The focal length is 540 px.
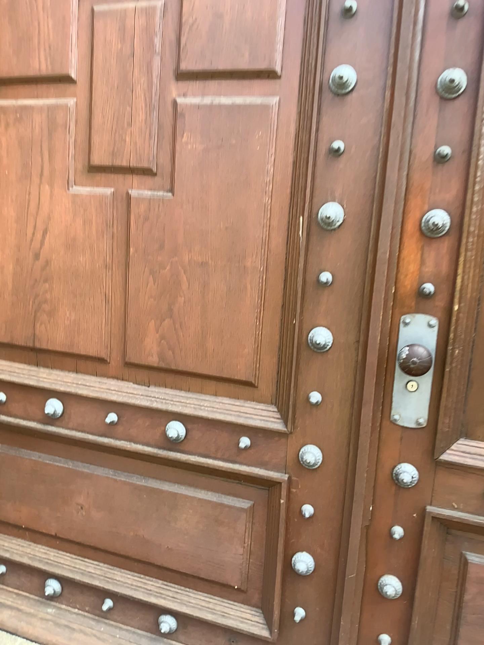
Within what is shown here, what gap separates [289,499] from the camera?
142cm

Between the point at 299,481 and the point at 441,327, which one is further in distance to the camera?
the point at 299,481

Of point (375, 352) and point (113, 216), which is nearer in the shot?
point (375, 352)

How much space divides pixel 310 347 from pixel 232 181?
1.55 feet

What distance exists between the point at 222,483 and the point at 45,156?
107cm

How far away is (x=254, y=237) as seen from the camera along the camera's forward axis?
1386 mm

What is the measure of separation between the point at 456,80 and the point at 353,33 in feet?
0.86

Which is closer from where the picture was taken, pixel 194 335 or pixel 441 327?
pixel 441 327

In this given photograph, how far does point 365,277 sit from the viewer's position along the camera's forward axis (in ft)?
4.25

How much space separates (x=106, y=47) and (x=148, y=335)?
790 millimetres

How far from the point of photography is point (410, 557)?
135cm

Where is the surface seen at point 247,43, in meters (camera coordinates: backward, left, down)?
(-1.33, -0.01, -0.67)

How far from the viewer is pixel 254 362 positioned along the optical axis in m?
1.43

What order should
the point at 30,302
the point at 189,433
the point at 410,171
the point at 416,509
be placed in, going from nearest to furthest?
the point at 410,171 → the point at 416,509 → the point at 189,433 → the point at 30,302

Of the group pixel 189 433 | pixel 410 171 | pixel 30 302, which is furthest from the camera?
pixel 30 302

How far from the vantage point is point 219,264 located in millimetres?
1423

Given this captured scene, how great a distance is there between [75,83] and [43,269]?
54 centimetres

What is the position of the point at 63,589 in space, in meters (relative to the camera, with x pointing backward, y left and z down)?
(-1.70, 0.56, 0.87)

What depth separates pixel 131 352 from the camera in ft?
5.05

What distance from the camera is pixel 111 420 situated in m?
1.57

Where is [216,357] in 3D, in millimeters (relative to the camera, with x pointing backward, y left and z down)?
(-1458, 66, 115)

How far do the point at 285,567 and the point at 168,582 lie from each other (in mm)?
372

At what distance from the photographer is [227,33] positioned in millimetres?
1344
